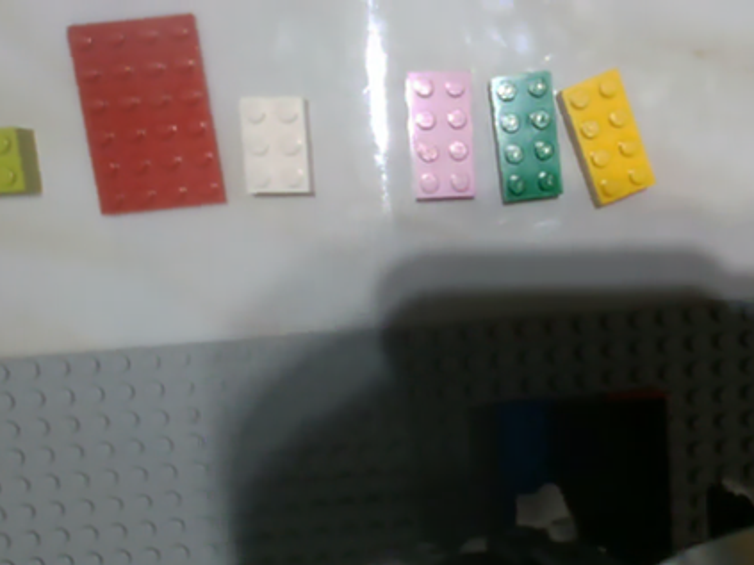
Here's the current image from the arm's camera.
If a reach ended at the grey baseplate instead of the pink brick at 439,95, which way must the arm go to fix it, left or right? right
Using only one horizontal arrow key, which one, right or left, walks a crosshair from the grey baseplate onto the orange-yellow block at 594,100? right
Sweeping the orange-yellow block at 594,100 farther from the pink brick at 439,95: fingers go on which side of the orange-yellow block at 594,100, left or right, in the camera view? left
